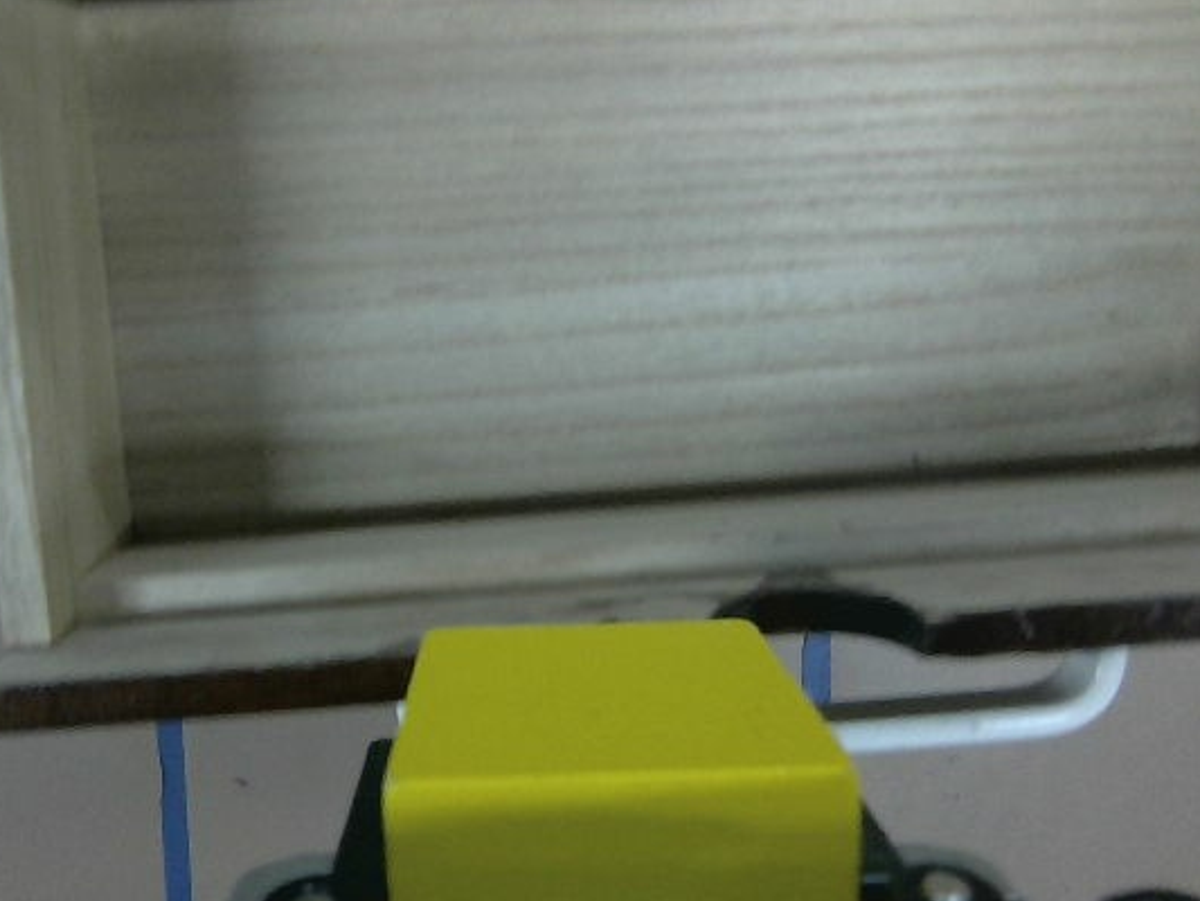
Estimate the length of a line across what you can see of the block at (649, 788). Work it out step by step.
True size ~ 4.9 cm
Edges: (383, 788), (858, 788)
Apparent size = 858 - 383 = 475 px
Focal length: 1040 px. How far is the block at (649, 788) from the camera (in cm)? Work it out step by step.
Depth = focal length * true size / apparent size = 1040 * 4.9 / 475 = 10.7 cm
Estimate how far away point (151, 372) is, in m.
0.257
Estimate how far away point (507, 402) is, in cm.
26.0
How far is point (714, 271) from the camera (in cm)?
26.0
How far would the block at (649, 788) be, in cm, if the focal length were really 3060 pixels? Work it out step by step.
Depth = focal length * true size / apparent size = 3060 * 4.9 / 475 = 31.6 cm
